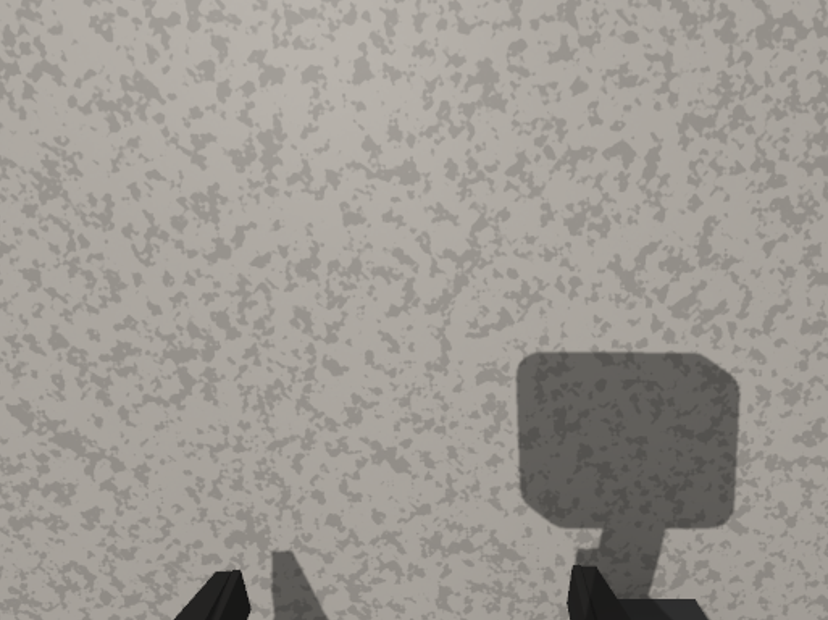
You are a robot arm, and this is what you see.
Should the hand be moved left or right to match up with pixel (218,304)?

left

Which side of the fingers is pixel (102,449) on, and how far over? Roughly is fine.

left 7 cm

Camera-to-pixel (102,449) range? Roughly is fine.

roughly 12 cm

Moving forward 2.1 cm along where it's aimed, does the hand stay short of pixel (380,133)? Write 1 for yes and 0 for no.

1

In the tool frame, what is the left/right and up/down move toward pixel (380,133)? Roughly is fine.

left 0 cm, then up 9 cm

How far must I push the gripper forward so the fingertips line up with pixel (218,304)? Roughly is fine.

roughly 3 cm

